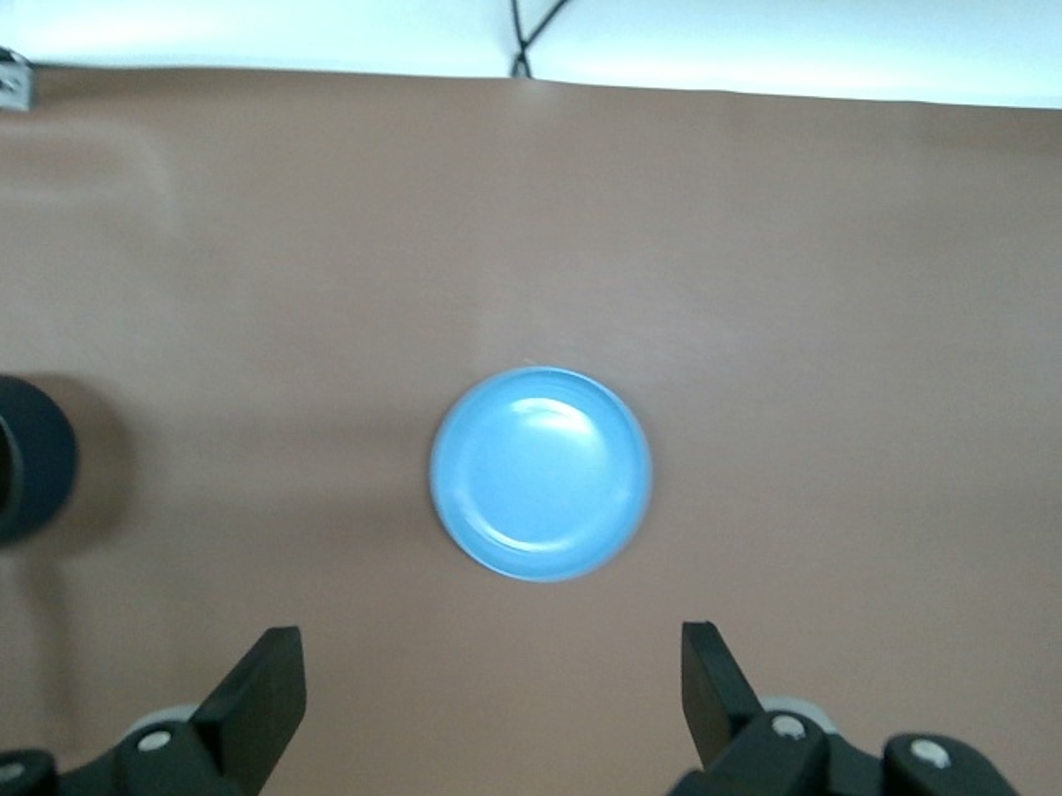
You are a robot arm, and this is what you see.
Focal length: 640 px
Side to side, the width of the plate located at column 540, row 455 is about 0.202 metres.
The plate located at column 540, row 455 appears at a camera distance of 0.601 metres.
